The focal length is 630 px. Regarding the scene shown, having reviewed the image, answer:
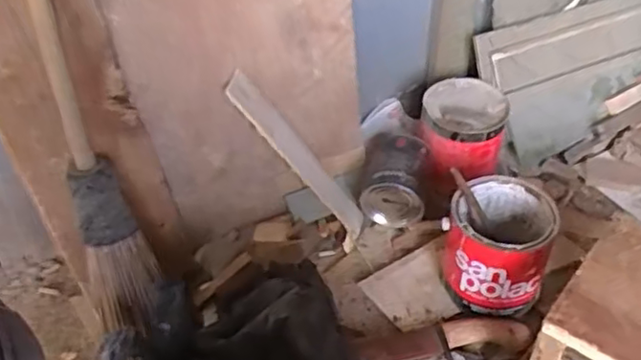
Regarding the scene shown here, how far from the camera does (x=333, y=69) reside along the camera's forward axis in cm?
106.9

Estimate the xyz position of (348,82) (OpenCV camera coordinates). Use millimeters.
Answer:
(48, -166, 1083)

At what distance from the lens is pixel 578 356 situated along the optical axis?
2.300 feet

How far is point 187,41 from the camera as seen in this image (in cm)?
91.6

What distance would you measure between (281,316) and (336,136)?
0.419m

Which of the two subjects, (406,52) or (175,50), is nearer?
(175,50)

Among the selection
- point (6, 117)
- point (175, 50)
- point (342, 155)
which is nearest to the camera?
point (6, 117)

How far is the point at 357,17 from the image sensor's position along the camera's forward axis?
1.173 meters

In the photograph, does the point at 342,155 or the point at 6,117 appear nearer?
the point at 6,117

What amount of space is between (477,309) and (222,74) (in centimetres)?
52.4

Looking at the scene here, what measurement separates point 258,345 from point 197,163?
1.131 feet

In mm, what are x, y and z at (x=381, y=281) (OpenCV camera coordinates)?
(99, 166, 1029)

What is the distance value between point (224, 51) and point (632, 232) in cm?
61.3

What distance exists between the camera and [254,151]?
1.038 metres

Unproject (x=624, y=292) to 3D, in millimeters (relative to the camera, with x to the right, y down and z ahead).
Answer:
(355, 131, 740)

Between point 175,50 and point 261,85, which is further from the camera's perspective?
point 261,85

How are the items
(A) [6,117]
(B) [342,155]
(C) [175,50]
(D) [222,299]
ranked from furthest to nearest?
(B) [342,155] > (D) [222,299] > (C) [175,50] > (A) [6,117]

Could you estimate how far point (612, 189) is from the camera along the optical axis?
1171 millimetres

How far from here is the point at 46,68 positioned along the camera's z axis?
81.2 centimetres

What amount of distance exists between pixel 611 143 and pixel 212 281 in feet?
2.679

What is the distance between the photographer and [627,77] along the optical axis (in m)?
1.303

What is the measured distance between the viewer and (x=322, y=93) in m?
1.074

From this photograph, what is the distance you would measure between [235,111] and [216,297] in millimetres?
299
